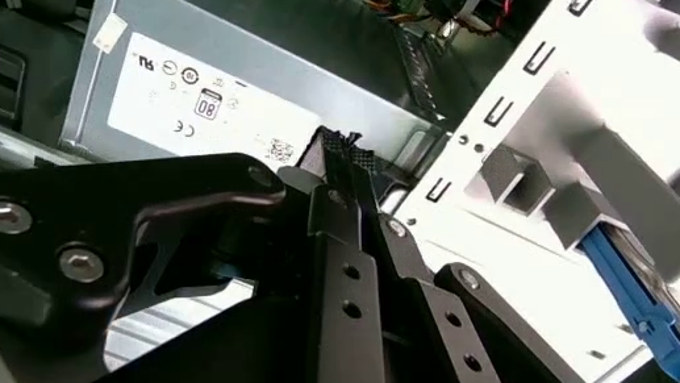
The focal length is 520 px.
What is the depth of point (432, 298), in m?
0.097
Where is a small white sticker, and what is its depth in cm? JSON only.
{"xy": [109, 34], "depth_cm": 19.4}
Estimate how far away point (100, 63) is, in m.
0.200
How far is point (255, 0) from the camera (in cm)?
22.6
